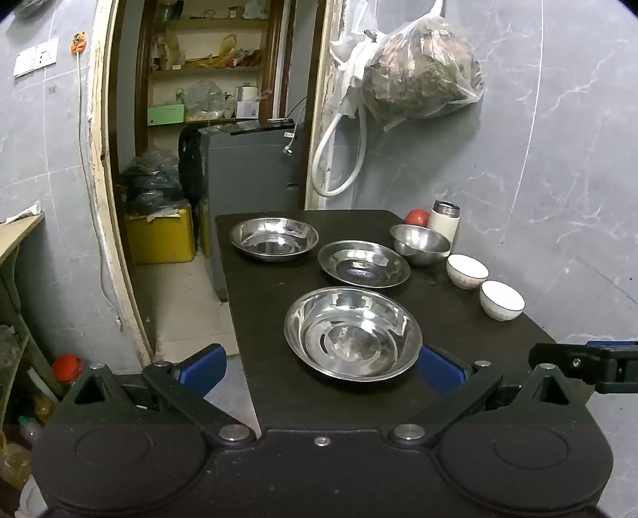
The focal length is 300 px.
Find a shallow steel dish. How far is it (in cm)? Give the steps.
Pixel: (273, 240)
Endpoints: (230, 239), (318, 239)
Size in the image = 318 - 230 = 88 px
Real size ≈ 16.3 cm
Distance = focal length · real size / size in the image = 300 · 16.3 / 88 = 55.6 cm
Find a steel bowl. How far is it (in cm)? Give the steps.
Pixel: (359, 263)
Endpoints: (318, 256), (409, 272)
Size in the image = √((409 - 318)² + (272 - 256)²) = 92 px
Real size ≈ 15.8 cm
Distance = focal length · real size / size in the image = 300 · 15.8 / 92 = 51.5 cm
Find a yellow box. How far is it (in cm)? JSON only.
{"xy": [162, 240], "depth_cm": 165.2}
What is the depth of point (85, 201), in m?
0.677
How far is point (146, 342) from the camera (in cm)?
105.6
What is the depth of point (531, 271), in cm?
44.3
